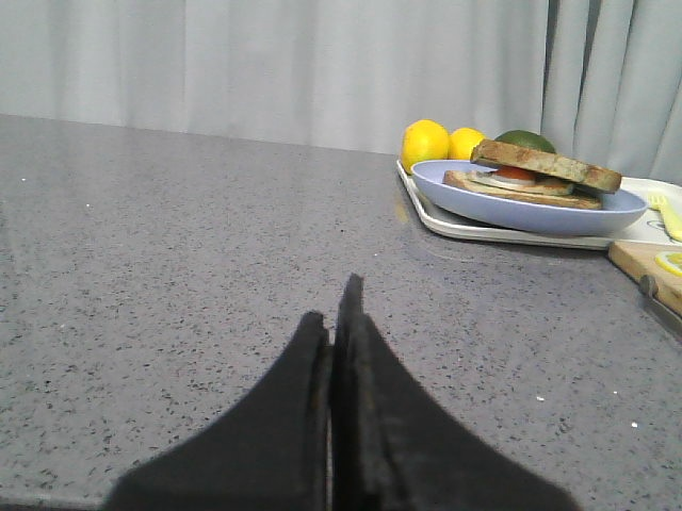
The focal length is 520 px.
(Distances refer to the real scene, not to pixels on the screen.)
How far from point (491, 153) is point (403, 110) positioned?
294mm

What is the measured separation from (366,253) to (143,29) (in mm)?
512

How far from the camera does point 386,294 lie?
35.6 centimetres

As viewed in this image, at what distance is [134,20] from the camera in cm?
71.6

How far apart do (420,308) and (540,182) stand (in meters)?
0.240

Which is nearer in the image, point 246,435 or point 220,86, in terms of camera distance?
point 246,435

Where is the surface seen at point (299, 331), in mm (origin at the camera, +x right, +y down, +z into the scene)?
(-9, 21, 112)

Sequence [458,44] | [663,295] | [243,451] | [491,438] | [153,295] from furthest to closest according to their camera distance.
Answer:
[458,44], [663,295], [153,295], [491,438], [243,451]

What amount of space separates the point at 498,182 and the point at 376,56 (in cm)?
31.8

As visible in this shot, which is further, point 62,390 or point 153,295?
point 153,295

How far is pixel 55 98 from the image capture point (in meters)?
0.758

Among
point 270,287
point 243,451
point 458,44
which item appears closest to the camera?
point 243,451

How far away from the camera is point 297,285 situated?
356 mm

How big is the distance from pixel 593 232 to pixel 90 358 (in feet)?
1.294

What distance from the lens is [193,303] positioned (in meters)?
0.321

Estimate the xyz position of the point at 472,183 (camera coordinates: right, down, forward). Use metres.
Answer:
(0.132, -0.049, 0.529)

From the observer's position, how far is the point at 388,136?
78.7cm

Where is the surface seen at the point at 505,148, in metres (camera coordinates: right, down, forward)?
(0.156, -0.080, 0.501)

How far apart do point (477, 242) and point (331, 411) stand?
384 millimetres

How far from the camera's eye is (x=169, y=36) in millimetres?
724

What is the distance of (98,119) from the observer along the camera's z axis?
77.1 cm

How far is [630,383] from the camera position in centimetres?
28.7
